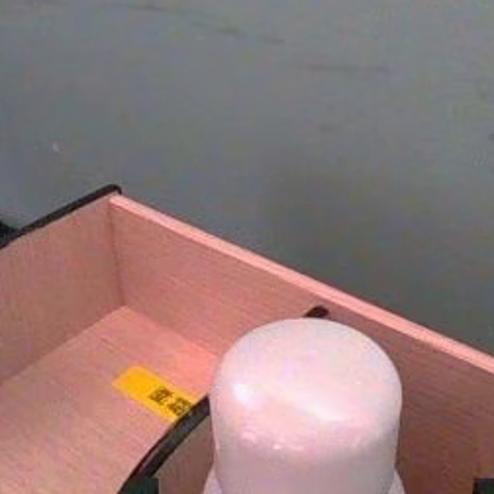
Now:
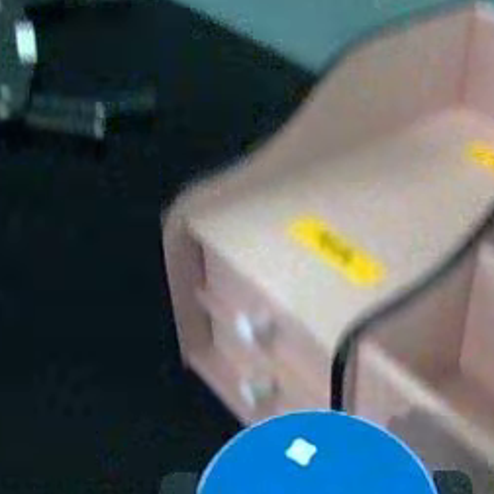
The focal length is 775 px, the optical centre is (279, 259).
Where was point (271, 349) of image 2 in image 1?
out of view
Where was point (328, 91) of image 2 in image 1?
out of view
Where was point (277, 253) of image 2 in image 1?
out of view
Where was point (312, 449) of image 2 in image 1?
out of view
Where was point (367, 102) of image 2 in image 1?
out of view
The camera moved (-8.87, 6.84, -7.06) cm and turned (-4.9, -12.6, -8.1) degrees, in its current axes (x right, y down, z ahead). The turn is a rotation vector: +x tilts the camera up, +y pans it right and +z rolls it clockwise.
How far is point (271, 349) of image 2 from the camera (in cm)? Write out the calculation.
Match in image 1: out of view, so can't triangulate
Estimated depth ~ 32.0 cm
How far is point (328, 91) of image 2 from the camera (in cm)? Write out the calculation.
Match in image 1: out of view, so can't triangulate
Estimated depth ~ 34.8 cm
